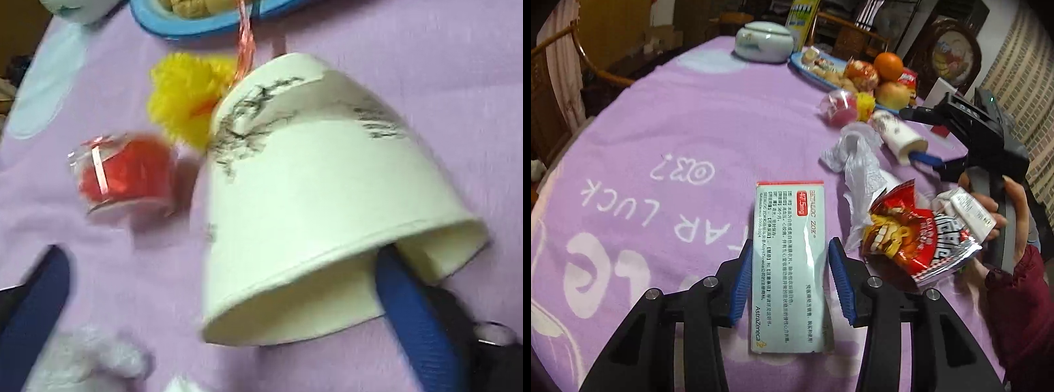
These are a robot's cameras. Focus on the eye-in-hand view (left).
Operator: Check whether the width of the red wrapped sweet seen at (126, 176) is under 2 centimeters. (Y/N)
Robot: N.
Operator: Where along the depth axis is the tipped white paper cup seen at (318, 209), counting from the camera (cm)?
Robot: 9.6 centimeters.
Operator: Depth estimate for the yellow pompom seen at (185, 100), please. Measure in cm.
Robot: 16.9 centimeters.
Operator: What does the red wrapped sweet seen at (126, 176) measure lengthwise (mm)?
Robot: 49 millimeters.
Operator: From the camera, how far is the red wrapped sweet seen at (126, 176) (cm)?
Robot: 17.9 centimeters.
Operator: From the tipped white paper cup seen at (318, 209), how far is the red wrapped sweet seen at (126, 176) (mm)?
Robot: 105 millimeters.
